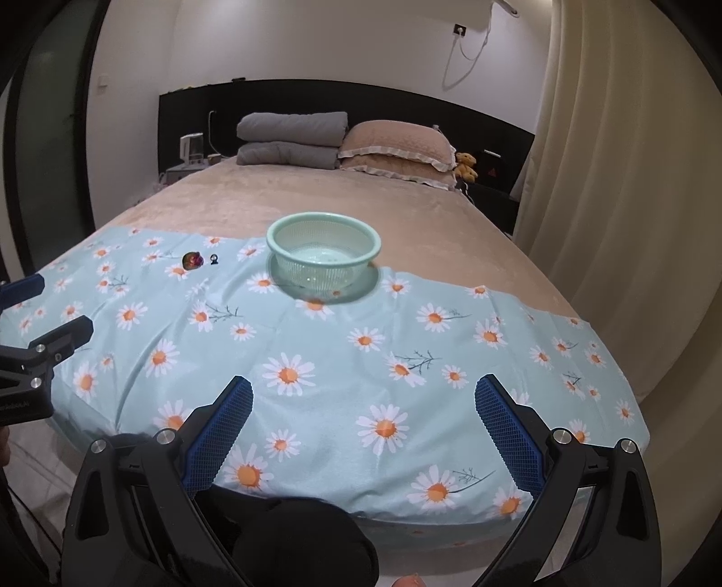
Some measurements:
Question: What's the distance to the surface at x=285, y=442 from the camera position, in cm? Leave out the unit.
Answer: 26

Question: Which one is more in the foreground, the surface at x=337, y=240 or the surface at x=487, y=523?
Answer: surface at x=487, y=523

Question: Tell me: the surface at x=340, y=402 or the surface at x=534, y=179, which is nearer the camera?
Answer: surface at x=340, y=402

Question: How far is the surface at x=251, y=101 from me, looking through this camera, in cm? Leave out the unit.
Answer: 151

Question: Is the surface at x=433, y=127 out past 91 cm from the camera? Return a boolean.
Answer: true

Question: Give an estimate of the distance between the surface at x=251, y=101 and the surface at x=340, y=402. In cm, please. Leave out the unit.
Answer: 210

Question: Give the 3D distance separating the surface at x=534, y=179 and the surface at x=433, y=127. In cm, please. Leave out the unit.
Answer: 75

